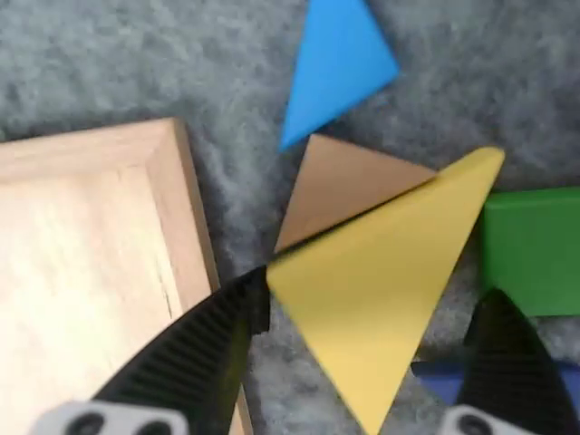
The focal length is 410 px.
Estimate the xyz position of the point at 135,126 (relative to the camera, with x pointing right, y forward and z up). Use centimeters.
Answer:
(-3.7, 10.2, 2.1)

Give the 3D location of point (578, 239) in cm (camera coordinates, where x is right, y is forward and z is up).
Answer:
(7.4, 10.4, -0.7)

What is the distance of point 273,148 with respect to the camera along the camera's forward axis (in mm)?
113

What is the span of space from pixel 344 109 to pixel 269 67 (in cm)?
2.3

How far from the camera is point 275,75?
107mm

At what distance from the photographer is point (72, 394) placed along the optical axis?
14.1 cm

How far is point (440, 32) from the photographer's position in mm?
102

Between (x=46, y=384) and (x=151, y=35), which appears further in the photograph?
(x=46, y=384)

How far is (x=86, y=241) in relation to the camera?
4.73 inches

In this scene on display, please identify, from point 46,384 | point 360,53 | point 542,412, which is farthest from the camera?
point 46,384

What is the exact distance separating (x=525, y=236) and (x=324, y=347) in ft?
0.196

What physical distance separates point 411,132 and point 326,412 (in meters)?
0.096

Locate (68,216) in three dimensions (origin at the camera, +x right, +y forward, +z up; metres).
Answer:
(-0.062, 0.117, -0.001)

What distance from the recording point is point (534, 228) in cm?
10.5

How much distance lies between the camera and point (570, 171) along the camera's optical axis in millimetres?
110

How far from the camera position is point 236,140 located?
113mm

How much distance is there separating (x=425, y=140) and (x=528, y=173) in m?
0.029

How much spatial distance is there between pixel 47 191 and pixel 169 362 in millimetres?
63

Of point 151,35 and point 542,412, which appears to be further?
point 151,35

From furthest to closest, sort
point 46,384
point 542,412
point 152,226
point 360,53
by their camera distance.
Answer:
1. point 46,384
2. point 152,226
3. point 360,53
4. point 542,412

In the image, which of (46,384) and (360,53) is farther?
(46,384)

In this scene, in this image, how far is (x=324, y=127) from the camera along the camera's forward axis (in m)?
0.111

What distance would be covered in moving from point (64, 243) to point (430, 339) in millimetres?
114
